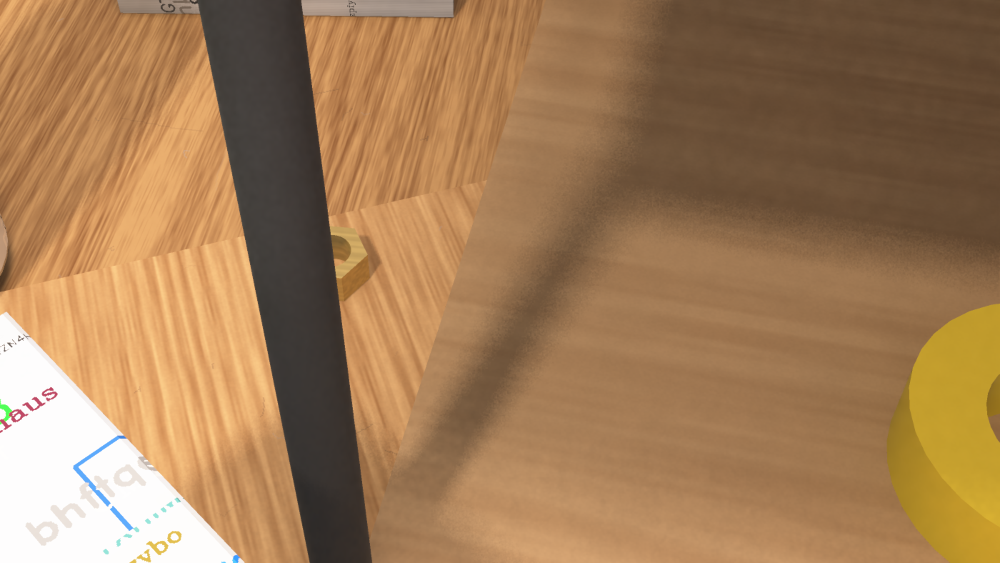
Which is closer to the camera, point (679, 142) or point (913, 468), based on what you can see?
point (913, 468)

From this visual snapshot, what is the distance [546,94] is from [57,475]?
0.214 meters

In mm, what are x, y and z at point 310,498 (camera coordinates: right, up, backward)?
(-31, -35, -210)

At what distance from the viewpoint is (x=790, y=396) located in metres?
0.283

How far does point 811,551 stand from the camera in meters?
0.257

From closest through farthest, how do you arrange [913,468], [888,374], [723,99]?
[913,468], [888,374], [723,99]

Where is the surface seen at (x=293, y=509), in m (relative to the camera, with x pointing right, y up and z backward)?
(-0.043, -0.047, -0.269)

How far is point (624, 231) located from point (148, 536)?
182 mm

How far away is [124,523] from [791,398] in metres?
0.168

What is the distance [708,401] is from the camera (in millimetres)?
281

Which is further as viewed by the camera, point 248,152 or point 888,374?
point 888,374

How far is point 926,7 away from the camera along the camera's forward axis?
37.5 centimetres

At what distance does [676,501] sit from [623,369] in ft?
0.114

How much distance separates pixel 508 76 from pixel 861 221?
0.351ft

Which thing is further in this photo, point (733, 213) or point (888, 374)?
point (733, 213)

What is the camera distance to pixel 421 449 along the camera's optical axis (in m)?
0.272

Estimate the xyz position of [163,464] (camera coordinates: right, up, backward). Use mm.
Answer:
(-71, -39, -275)

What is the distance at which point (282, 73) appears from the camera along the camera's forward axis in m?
0.145

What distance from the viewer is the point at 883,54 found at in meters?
0.360

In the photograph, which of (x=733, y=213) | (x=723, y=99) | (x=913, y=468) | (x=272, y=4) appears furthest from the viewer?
(x=723, y=99)

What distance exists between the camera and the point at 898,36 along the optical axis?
1.200 feet

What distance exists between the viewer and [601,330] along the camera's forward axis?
294mm

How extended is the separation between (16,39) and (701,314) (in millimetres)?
214
